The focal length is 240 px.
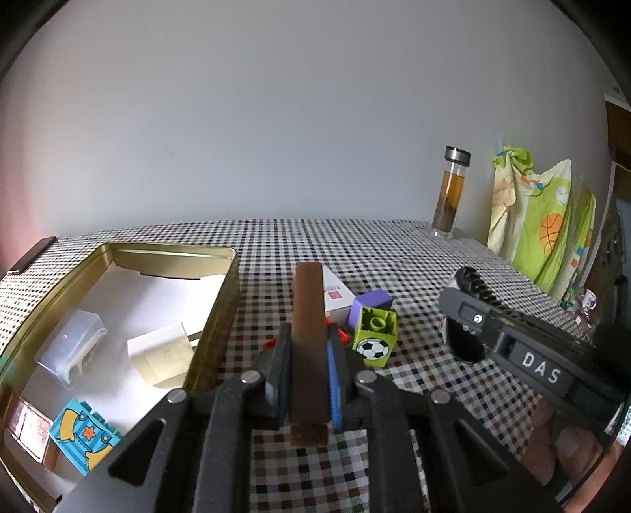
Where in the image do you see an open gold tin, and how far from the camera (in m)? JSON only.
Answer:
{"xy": [221, 303], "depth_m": 0.178}

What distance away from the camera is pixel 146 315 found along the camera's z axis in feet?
0.644

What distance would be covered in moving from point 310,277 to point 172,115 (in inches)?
16.91

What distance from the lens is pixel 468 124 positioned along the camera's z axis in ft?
1.454

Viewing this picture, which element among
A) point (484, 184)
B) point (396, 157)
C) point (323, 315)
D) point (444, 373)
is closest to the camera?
point (323, 315)

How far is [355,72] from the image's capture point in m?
0.351

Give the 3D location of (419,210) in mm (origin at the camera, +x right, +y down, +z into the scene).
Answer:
(277, -147, 547)

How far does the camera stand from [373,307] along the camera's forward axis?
198 millimetres

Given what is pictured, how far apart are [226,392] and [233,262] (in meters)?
0.159

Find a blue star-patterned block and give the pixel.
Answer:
[84,437]

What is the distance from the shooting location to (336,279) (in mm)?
253

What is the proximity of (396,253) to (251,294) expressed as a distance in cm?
25.3

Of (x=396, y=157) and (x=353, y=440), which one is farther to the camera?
(x=396, y=157)

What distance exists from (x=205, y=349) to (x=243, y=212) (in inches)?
14.47

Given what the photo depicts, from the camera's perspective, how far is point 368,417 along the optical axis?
0.063 metres

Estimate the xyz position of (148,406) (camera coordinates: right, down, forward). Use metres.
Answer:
(-0.113, 0.097, 0.121)

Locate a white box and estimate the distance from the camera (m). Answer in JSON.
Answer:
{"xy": [336, 296], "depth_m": 0.227}

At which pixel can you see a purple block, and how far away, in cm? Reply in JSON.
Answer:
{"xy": [370, 301], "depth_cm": 20.2}

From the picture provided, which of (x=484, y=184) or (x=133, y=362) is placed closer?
(x=133, y=362)

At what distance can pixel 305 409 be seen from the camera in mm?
81

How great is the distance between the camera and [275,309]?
24.1 cm

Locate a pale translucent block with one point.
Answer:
[70,343]

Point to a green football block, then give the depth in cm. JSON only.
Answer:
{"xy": [375, 335], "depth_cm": 16.8}
